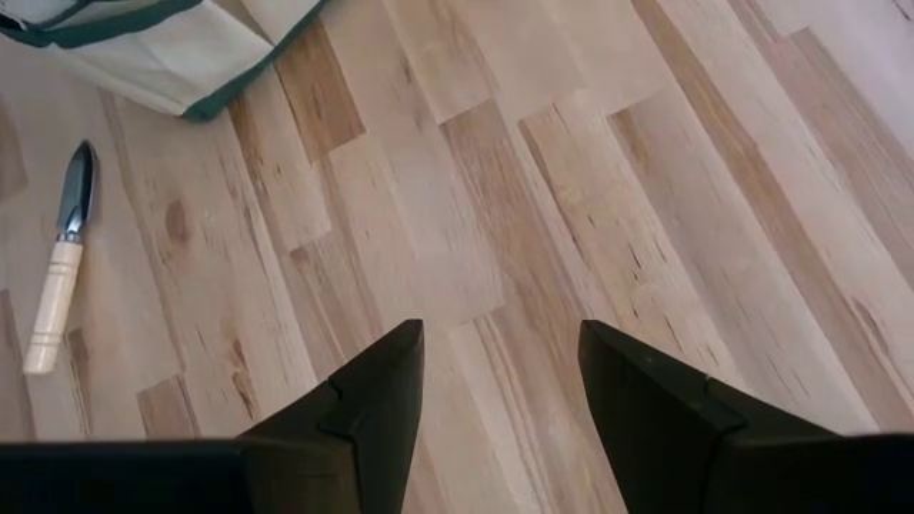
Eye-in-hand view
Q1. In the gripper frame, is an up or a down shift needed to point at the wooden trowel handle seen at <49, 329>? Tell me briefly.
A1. Move the gripper down.

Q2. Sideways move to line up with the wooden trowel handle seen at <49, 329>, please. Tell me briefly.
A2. For the wooden trowel handle seen at <49, 329>: 30.1 centimeters left.

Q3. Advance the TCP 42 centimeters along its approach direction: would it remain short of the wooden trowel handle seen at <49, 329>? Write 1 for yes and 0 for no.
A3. 0

